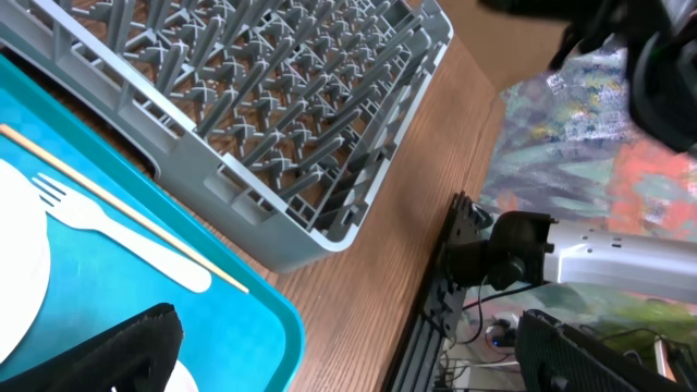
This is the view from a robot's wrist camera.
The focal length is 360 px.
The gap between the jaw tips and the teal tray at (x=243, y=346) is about 0.28m.
